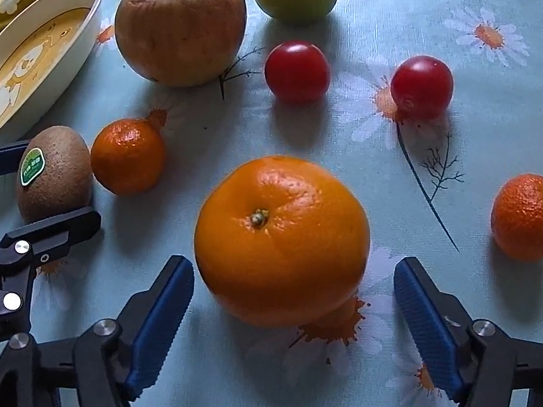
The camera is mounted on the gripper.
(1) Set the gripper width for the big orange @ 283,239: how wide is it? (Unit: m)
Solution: 0.053
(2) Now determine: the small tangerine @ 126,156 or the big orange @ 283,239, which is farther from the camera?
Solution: small tangerine
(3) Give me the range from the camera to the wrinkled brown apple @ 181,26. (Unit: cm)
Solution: 12.6
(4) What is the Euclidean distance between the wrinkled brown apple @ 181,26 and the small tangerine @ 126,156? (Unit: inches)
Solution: 2.4
